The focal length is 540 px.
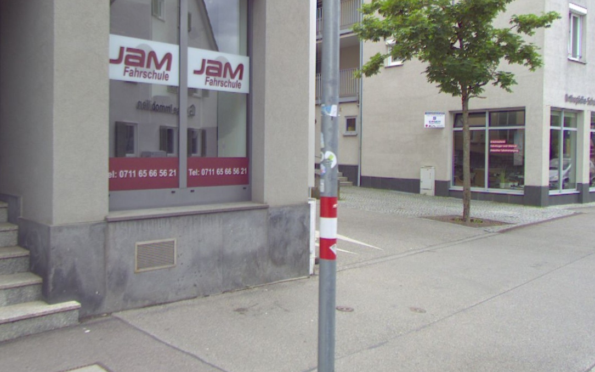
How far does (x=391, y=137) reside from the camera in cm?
2097

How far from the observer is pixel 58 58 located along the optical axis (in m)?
4.17

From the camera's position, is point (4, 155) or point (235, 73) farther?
point (235, 73)

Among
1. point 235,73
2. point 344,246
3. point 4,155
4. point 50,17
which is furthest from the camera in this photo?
point 344,246

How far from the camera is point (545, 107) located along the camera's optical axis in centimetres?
1703

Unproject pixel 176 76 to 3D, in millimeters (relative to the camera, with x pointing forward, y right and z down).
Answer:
(5320, -1217, -1056)

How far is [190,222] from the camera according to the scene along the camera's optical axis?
5.25 metres

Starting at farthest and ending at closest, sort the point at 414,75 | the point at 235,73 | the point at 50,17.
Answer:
the point at 414,75
the point at 235,73
the point at 50,17

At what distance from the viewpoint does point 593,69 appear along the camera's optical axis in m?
19.0

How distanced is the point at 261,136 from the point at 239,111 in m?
0.45

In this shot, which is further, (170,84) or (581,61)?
(581,61)

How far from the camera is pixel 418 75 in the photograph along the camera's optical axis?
788 inches

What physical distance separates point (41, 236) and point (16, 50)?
172cm

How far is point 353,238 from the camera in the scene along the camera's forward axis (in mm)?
9431

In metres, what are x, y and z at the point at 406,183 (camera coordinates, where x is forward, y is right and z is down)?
(20.57, 3.84, -0.11)

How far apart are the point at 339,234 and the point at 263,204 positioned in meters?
4.07

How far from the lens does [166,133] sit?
7866 mm

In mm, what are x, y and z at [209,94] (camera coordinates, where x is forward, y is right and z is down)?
(7036, -1157, -1161)

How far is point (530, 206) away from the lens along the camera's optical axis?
1643cm

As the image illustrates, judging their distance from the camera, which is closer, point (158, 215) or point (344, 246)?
point (158, 215)

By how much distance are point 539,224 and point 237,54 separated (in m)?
8.88

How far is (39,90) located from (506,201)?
52.5 feet

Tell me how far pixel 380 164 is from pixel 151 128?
16119 millimetres
